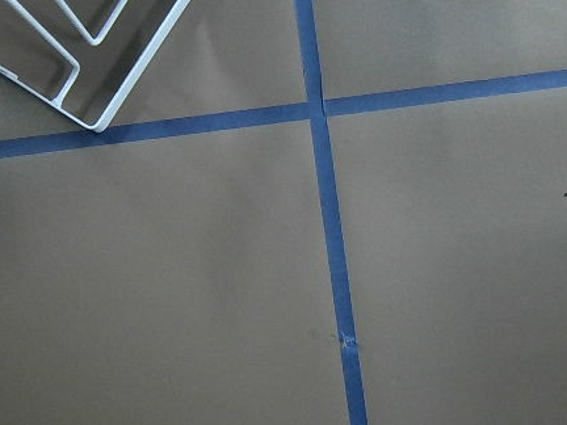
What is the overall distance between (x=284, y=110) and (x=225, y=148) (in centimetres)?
4.0

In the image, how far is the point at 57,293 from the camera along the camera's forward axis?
1.122ft

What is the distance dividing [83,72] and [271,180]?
0.12 metres

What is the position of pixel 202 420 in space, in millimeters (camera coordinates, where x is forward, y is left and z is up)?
(343, 46, -117)

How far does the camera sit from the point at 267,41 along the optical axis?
349 millimetres

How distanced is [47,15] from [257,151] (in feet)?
0.46

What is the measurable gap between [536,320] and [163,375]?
21.5 cm

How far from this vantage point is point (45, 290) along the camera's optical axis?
0.34 meters

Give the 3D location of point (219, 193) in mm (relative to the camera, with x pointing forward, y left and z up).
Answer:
(346, 36, 11)

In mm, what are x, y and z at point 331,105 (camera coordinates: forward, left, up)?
(350, -27, 61)

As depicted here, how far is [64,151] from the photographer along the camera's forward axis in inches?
13.56

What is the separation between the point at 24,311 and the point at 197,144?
5.29 inches

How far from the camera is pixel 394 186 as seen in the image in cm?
35.0

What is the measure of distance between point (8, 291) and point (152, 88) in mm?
140

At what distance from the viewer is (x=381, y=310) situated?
347mm

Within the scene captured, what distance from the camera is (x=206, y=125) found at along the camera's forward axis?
34.8 centimetres

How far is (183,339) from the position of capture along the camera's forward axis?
34.4cm

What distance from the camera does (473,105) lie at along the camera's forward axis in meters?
0.35
